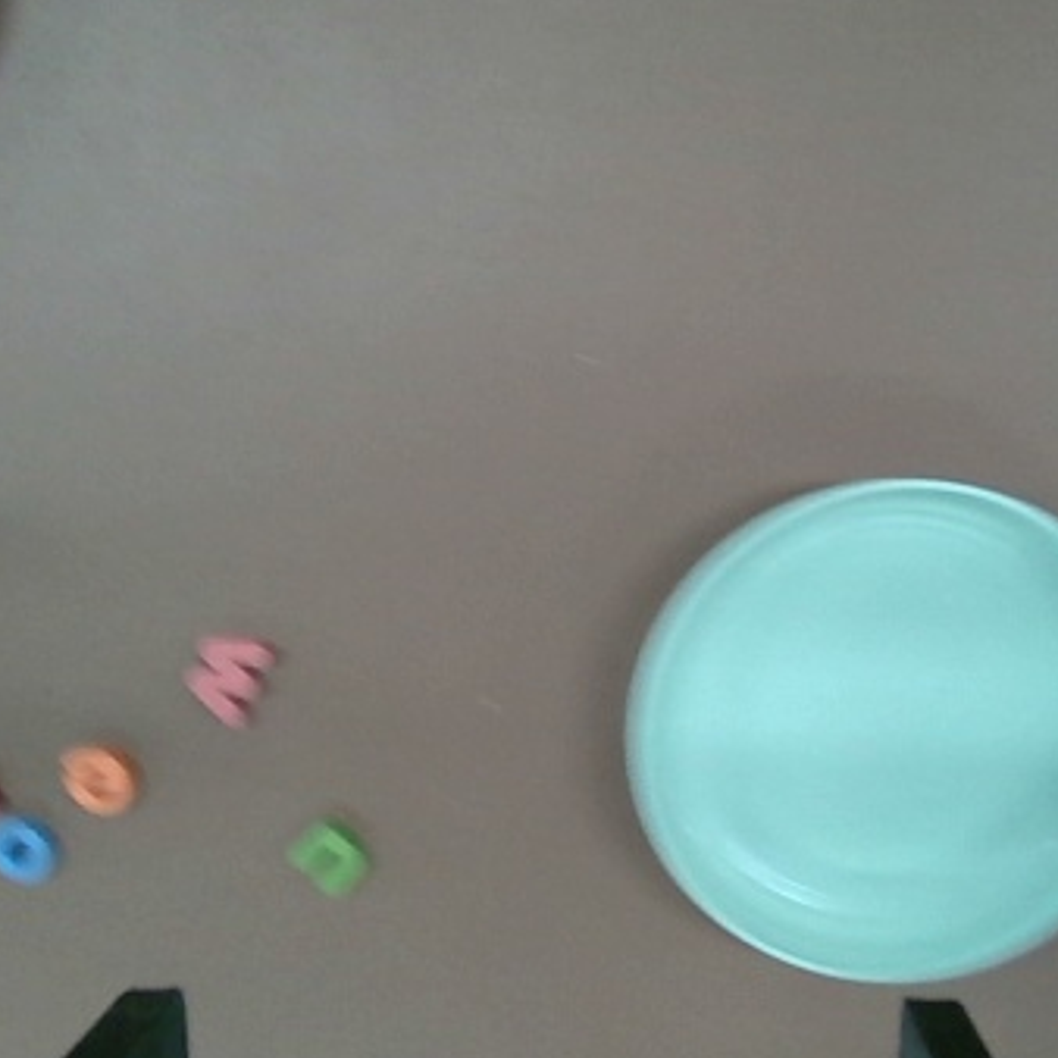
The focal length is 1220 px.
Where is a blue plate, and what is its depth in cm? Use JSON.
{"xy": [899, 718], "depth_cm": 46.9}
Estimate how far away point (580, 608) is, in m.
0.470
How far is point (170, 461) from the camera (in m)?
0.463
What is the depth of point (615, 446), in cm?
45.6
